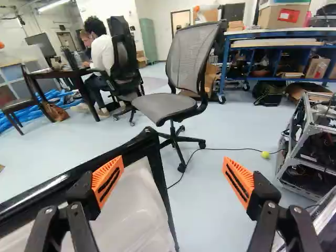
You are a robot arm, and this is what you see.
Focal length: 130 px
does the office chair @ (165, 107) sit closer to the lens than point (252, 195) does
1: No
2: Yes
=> 1
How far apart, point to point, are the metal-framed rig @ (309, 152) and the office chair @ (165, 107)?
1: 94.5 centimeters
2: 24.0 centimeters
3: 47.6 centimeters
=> 1
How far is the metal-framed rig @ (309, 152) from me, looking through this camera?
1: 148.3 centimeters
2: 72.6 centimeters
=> 2
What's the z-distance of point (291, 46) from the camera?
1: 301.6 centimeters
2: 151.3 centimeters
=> 2
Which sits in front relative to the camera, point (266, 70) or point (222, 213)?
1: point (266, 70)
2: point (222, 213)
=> 2
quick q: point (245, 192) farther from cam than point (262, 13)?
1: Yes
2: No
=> 2
